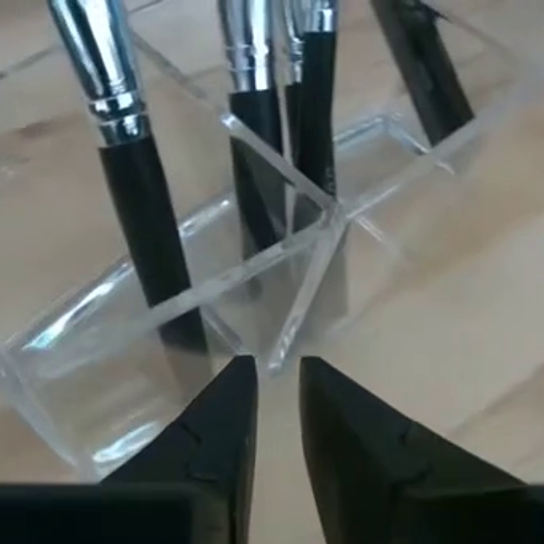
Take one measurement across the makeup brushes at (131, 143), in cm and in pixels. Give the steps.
True size ≈ 1.3 cm
Edge pixels: (100, 154), (153, 136)
Size in pixels = √((153 - 100)² + (154 - 136)²) = 56 px
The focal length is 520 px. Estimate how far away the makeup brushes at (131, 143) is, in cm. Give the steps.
Depth = focal length × true size / size in pixels = 520 × 1.3 / 56 = 12.1 cm
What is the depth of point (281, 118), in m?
0.141
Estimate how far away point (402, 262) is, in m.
0.184
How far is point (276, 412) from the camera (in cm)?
15.1
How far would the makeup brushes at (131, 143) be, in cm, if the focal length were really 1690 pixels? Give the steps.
Depth = focal length × true size / size in pixels = 1690 × 1.3 / 56 = 39.2 cm
